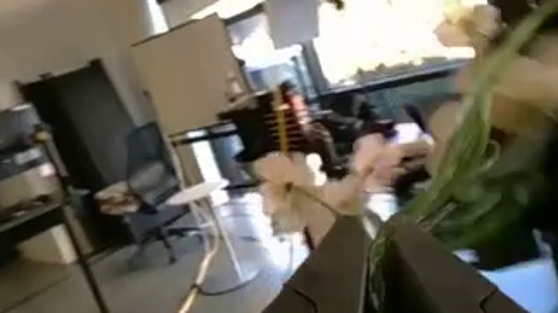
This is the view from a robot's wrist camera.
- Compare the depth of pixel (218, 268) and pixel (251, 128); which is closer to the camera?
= pixel (251, 128)
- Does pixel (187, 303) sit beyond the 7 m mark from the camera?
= No
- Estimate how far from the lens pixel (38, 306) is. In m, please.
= 4.33
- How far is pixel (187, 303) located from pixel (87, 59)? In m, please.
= 2.29
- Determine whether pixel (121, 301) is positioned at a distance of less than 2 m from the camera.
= No
